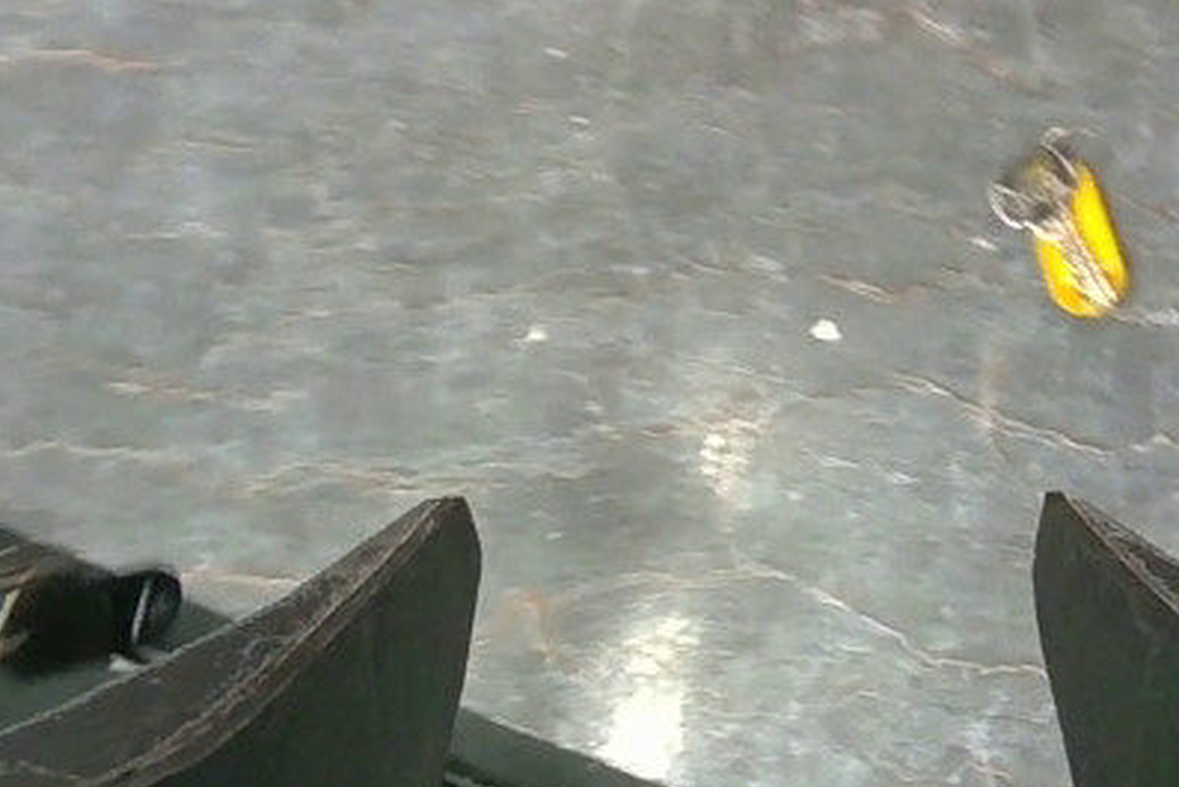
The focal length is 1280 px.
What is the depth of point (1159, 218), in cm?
37.6
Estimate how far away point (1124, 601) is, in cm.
11.2
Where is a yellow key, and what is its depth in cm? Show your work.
Position in the image: (1049, 200)
Endpoints: (1022, 161), (1116, 302)
Size in pixels = √((1116 − 1022)² + (302 − 161)²) = 169 px
True size ≈ 5.1 cm
Depth = focal length × true size / size in pixels = 1280 × 5.1 / 169 = 38.6 cm
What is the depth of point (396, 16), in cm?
45.5
